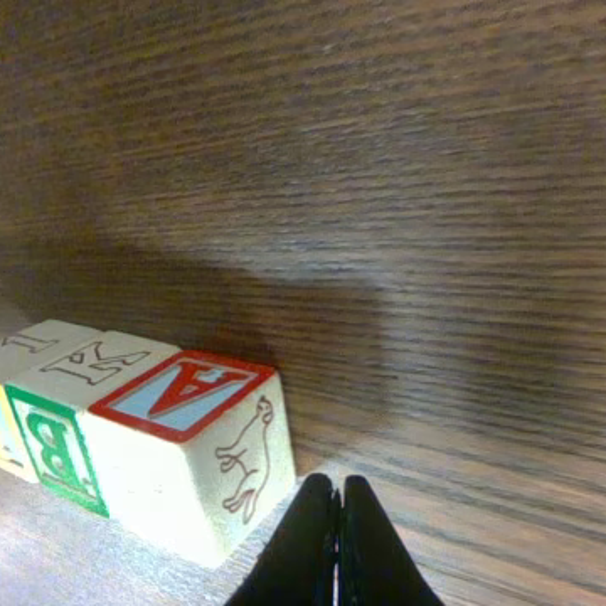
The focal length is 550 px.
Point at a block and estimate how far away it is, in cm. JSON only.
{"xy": [187, 431], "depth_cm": 10.0}
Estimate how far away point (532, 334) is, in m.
0.087
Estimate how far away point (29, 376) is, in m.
0.127
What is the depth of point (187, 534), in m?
0.106
